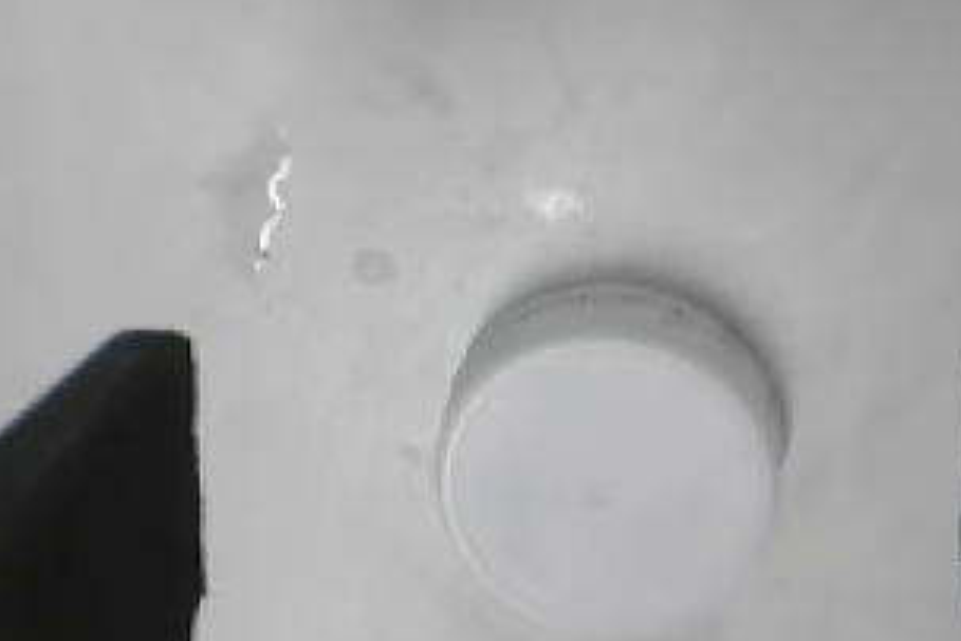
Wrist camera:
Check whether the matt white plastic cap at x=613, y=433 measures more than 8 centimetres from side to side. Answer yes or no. no
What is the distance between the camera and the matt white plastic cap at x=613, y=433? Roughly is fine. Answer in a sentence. Relative to the camera, the matt white plastic cap at x=613, y=433 sits at a depth of 0.18 metres.
